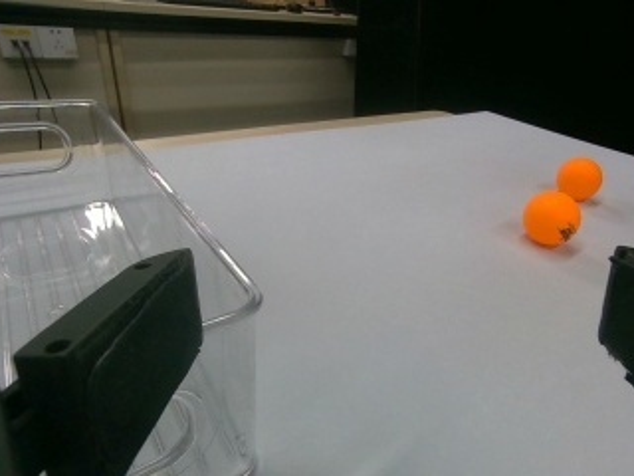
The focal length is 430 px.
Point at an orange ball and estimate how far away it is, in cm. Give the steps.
Location: (553, 213)
Edge pixels: (531, 238), (570, 199)
Size in pixels = √((570 − 531)² + (238 − 199)²) = 55 px
True size ≈ 3.8 cm
Distance from the camera = focal length × true size ÷ size in pixels = 430 × 3.8 ÷ 55 = 29.7 cm
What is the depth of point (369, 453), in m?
0.164
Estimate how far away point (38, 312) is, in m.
0.210
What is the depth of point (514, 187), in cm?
42.3
